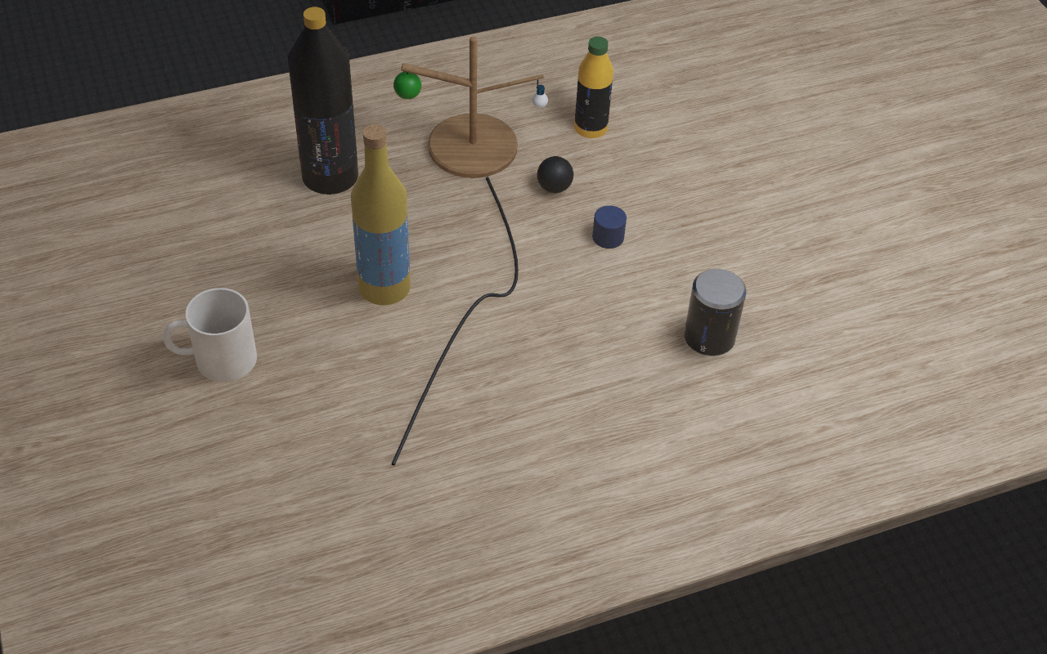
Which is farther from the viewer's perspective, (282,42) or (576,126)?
(282,42)

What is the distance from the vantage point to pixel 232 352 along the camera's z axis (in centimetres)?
194.9

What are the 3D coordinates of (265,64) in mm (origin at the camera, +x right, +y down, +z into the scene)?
(-656, -668, 3676)

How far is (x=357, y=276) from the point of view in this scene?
2081 millimetres

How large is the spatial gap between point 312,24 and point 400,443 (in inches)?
23.53

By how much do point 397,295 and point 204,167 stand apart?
41.8 cm

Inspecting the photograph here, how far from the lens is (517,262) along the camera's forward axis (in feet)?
7.032

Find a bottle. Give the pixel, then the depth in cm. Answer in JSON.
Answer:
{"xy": [323, 107], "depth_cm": 209.4}

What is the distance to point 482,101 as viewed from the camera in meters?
2.378

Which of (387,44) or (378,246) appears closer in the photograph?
(378,246)

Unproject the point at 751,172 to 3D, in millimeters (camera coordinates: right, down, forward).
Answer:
(361, -245, 2290)

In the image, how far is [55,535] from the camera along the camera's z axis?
182.5cm

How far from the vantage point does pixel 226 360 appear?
77.04 inches

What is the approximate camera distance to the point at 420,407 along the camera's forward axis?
6.457 ft

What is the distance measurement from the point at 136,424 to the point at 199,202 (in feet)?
1.381

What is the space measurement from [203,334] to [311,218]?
0.345 meters

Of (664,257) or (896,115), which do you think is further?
(896,115)

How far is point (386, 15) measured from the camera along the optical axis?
381.8 centimetres
